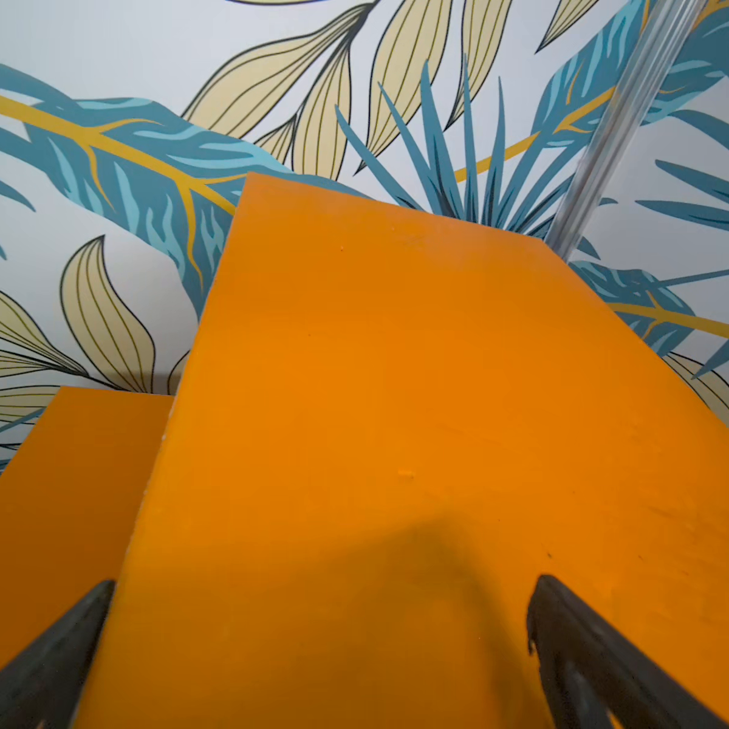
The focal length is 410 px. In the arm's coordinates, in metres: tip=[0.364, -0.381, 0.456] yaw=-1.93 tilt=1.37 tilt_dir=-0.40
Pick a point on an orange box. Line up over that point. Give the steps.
Orange box: pixel (431, 434)
Where the gripper would land: (323, 601)
Offset right in the image ≈ 0.038 m
Offset up in the image ≈ 0.054 m
Image right, in the arm's axes = (cos(yaw), sin(yaw)) = (cos(-1.93), sin(-1.93)) = (-0.352, -0.936)
Image up, in the arm's axes = (-sin(yaw), cos(yaw)) = (0.936, -0.352)
Move = offset right × image right + offset up × image up = 0.038 × (-0.352, -0.936) + 0.054 × (0.936, -0.352) = (0.037, -0.055) m
Target = tip + move = (0.364, -0.381) + (0.037, -0.055) = (0.401, -0.436) m
Length of the move = √(0.037² + (-0.055)²) = 0.066 m
Lined up before moving (within 0.02 m)? 0.066 ≥ 0.02, so no
